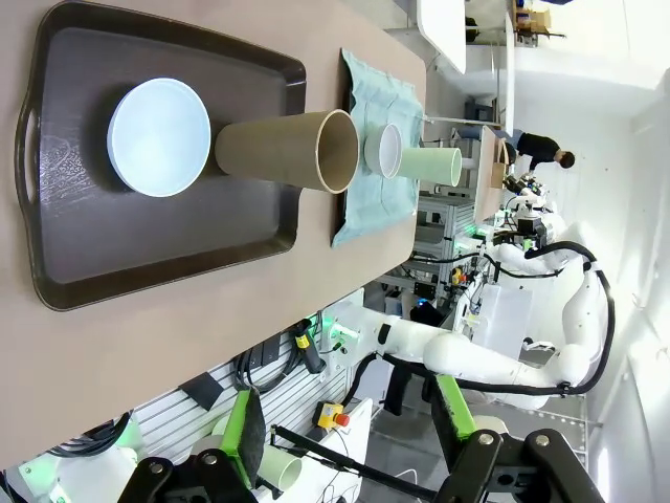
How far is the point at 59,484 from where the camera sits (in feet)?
1.29

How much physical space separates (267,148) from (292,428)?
2.884 feet

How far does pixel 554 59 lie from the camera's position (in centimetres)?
329.7

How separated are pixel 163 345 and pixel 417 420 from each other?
12.845 ft

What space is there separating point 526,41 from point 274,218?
467.2 cm

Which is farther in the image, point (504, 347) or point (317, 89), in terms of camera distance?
point (504, 347)

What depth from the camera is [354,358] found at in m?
1.09

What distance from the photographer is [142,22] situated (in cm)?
29.6

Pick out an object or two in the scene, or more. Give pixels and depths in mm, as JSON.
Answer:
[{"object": "brown tray", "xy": [64, 210], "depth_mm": 295}]

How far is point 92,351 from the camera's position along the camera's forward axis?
34.7 centimetres

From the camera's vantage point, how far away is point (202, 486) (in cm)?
8.4

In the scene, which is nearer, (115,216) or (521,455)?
(521,455)

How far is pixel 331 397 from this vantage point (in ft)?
3.94

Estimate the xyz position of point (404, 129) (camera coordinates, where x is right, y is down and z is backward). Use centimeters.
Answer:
(17.8, -32.6, -91.4)

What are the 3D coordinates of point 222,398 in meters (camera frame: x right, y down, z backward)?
(-0.237, 0.298, -0.747)

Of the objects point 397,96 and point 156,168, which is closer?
point 156,168

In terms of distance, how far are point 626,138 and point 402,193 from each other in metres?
5.11

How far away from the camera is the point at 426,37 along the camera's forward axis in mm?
1042
